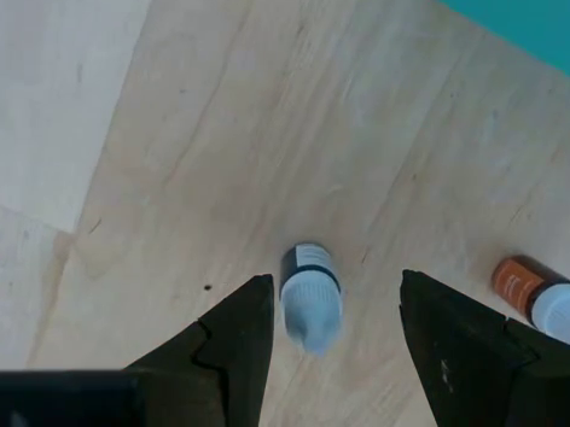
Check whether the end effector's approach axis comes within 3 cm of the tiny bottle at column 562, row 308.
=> no
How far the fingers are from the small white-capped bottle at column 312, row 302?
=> Looks like 0.012 m.
